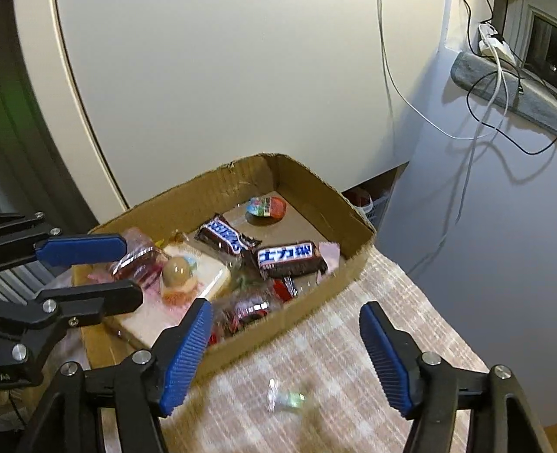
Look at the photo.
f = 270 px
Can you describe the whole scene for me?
An open cardboard box holding several small packaged items sits on a pale speckled surface, with one small packet lying outside it. Black and blue gripper parts reach in from the left and bottom edges. Behind the box are a large white panel, a grey-blue wall and some hanging cables.
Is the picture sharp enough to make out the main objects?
Yes, the main objects are clear enough to make out.
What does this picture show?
It shows a robotic gripper with black and blue parts near an open brown box of small wrapped items.
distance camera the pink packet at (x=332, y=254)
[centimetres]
26.6 centimetres.
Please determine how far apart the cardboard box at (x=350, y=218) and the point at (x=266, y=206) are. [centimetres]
9.8 centimetres.
